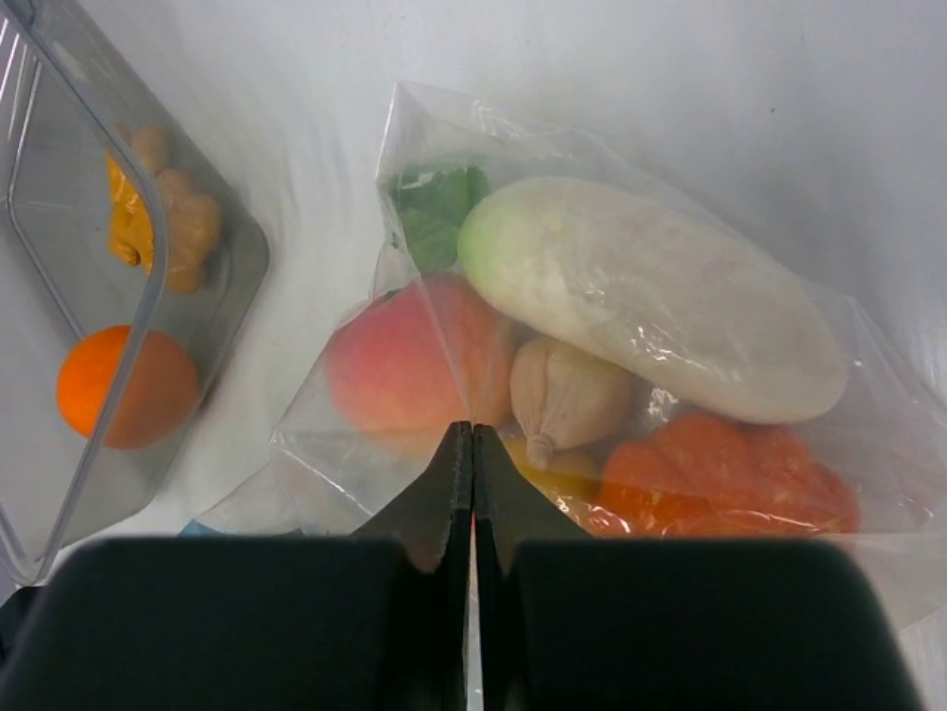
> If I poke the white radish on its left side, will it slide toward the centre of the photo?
no
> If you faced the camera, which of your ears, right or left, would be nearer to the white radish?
left
